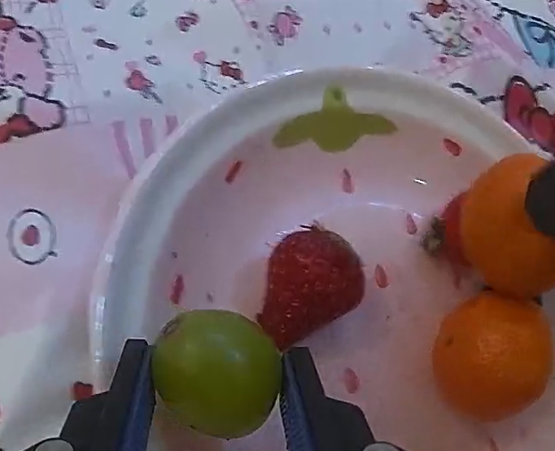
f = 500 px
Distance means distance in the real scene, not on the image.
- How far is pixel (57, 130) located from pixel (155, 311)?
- 6.6 cm
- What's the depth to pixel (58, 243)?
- 14.0 cm
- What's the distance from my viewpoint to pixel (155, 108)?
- 16.2 cm
